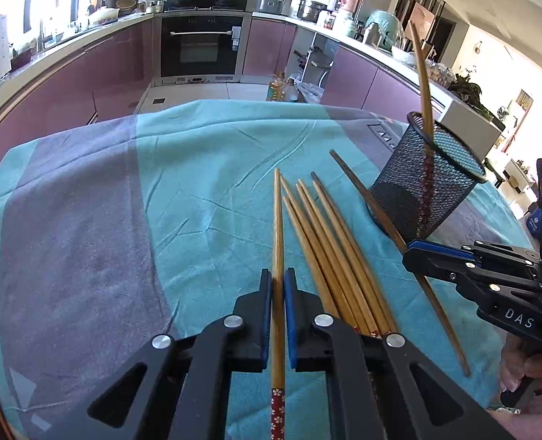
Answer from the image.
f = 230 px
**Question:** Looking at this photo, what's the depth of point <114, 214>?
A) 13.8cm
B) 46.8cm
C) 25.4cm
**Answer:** A)

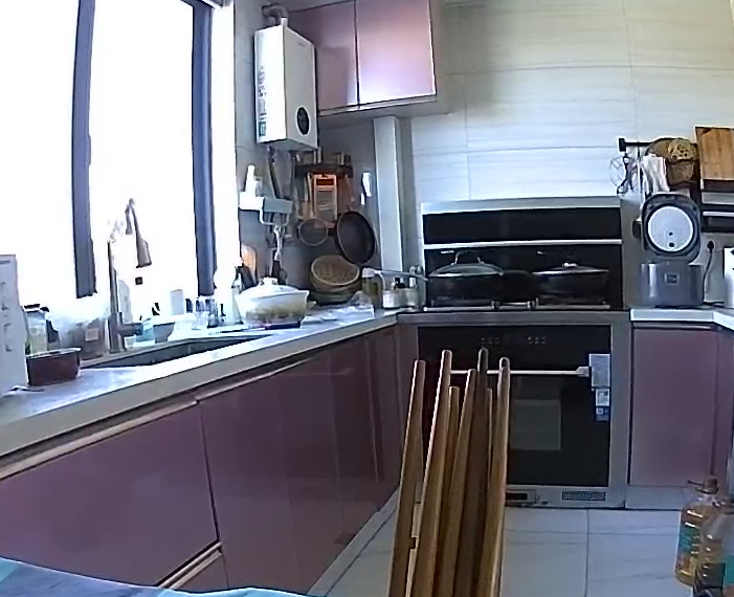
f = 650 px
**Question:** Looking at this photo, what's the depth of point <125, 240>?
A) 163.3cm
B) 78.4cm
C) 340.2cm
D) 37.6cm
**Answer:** A)

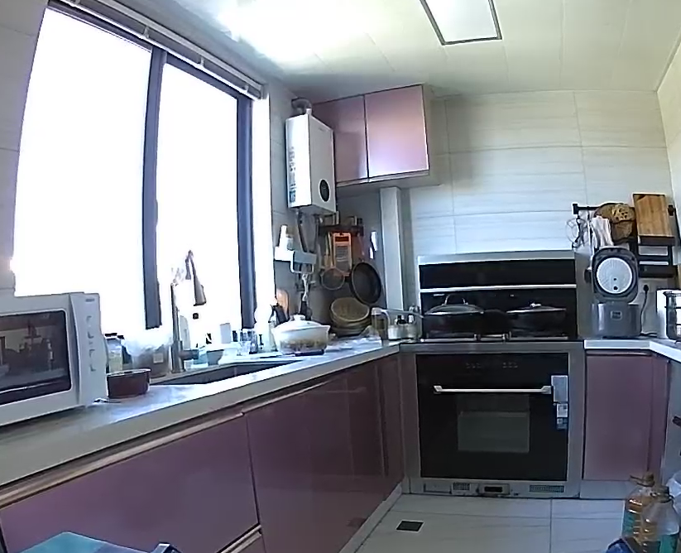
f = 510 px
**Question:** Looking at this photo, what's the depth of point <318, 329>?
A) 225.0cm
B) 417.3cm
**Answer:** A)

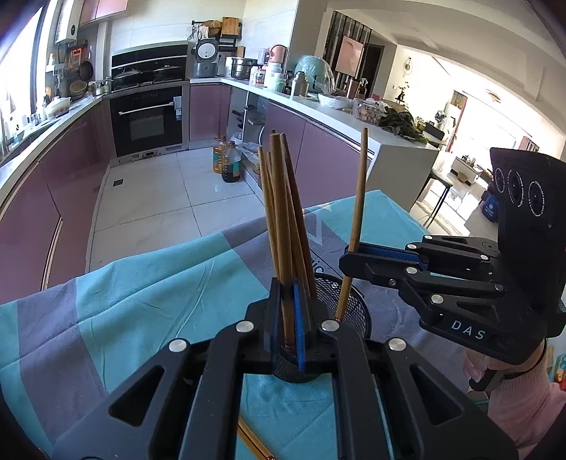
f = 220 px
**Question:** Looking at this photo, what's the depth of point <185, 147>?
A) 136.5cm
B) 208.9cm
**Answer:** B)

